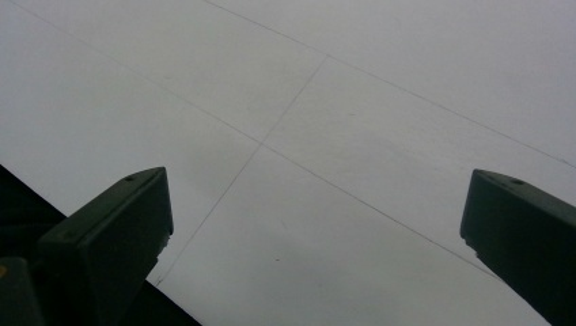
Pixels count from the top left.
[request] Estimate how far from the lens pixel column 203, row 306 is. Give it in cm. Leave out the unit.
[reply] 17
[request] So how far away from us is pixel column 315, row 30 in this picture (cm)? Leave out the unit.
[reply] 25
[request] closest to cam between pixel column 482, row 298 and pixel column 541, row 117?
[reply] pixel column 482, row 298
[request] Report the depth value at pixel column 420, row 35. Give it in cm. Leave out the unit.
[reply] 24
